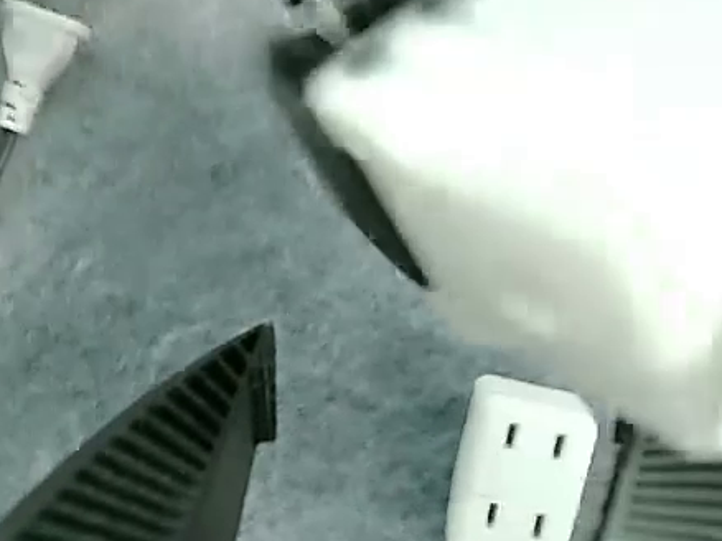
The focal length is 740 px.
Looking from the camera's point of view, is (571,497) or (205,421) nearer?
(205,421)

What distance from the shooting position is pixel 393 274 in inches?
8.33

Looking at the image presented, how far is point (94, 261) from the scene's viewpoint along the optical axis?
219mm

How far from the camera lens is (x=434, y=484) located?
0.688 ft

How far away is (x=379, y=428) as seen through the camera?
0.692 ft

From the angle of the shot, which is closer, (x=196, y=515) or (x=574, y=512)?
(x=196, y=515)

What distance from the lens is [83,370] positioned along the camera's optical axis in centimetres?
21.9

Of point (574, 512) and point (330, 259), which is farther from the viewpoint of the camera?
point (330, 259)

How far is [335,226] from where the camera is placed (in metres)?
0.212

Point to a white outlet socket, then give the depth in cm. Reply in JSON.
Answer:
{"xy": [520, 479], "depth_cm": 18.8}

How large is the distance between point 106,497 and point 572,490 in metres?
0.132

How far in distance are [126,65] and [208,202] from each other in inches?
1.95

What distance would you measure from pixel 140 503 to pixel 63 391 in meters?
0.145

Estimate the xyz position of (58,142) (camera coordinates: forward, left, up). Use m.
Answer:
(0.221, 0.092, 0.039)

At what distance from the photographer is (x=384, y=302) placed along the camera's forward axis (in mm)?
211

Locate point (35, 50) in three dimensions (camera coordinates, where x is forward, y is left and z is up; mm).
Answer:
(214, 96, 65)

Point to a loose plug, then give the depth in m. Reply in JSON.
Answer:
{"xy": [37, 50], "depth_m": 0.214}

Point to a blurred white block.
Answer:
(581, 157)

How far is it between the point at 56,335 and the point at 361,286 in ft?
0.305

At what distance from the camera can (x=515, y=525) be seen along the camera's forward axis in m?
0.189
